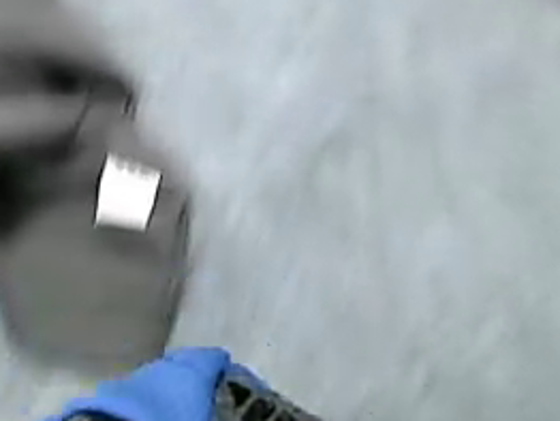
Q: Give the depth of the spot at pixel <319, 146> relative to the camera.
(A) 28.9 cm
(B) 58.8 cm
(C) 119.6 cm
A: A
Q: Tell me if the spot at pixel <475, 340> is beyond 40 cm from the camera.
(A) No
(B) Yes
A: A
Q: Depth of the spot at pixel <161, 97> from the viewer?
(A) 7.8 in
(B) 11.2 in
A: B
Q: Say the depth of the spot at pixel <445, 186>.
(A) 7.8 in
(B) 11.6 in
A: B
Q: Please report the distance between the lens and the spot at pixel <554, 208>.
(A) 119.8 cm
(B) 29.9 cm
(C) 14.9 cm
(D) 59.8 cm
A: B
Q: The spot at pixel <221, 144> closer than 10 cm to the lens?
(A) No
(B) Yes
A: A
